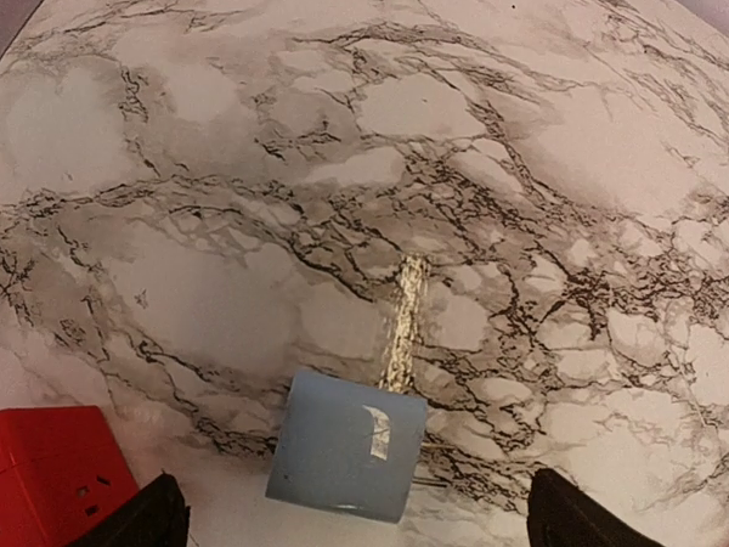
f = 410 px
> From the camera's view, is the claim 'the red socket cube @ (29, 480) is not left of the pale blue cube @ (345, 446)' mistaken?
yes
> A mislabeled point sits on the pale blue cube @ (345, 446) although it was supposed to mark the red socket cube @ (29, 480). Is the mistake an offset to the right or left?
right
